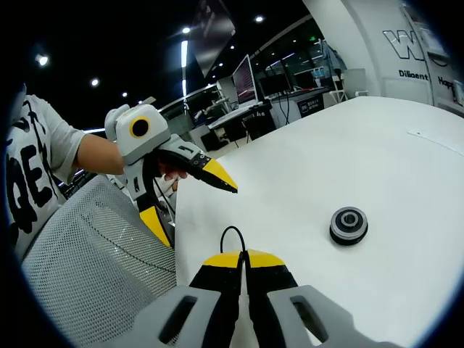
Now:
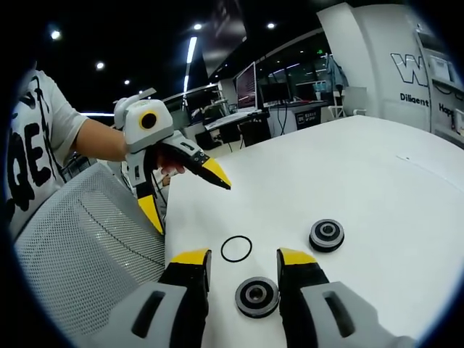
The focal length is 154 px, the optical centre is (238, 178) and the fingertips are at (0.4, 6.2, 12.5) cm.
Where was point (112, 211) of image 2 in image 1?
[117, 222]
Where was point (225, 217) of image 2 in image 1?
[237, 217]
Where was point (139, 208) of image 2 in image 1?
[142, 221]
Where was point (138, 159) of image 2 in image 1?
[137, 170]
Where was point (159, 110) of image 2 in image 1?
[149, 115]
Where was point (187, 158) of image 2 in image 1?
[186, 162]
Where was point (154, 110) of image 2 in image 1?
[145, 116]
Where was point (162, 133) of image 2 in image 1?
[158, 138]
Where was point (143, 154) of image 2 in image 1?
[141, 164]
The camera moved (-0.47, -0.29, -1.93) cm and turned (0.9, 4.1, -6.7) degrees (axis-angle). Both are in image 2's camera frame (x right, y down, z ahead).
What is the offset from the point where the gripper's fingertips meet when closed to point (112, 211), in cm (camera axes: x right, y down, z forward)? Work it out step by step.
In image 1: (117, 222)
Lens distortion: noticeable, but triangulation still works here
With the camera's turn undone = (117, 222) rotated by (-0.9, -4.1, 6.7) degrees = (93, 211)
Disparity in x = 93 - 112 = -19 px
Pixels from centre = 93 - 238 = -145 px
Depth = (focal length * move right - pixels from centre * move ahead) / disparity = (154 * (-0.47) - (-145) * (-1.93)) / (-19) = (-72.38 - 279.85) / (-19) = -352.23 / (-19) = 18.5 cm
Right of the camera ~ -20.9 cm
Down from the camera ~ 5.5 cm
From the fingertips = (right, down, depth) - fingertips = (-20.9, 5.5, 18.5) - (0.4, 6.2, 12.5) = (-21.3, -0.7, 6.0) cm
Is that point where the fingertips would close? no
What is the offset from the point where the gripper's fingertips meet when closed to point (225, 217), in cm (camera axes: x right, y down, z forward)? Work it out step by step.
In image 1: (237, 217)
Lens distortion: small
With the camera's turn undone = (237, 217) rotated by (-0.9, -4.1, 6.7) degrees = (221, 219)
Disparity in x = 221 - 225 = -4 px, too small to triangulate
Estimated depth ~ 25.6 cm
Right of the camera = (x - centre x) * depth / focal length = (225 - 238) * 25.6 / 154 = -2.2 cm
Down from the camera = (y - centre y) * depth / focal length = (217 - 178) * 25.6 / 154 = 6.5 cm
From the fingertips = (right, down, depth) - fingertips = (-2.2, 6.5, 25.6) - (0.4, 6.2, 12.5) = (-2.6, 0.3, 13.1) cm
Is that point where the fingertips would close? no
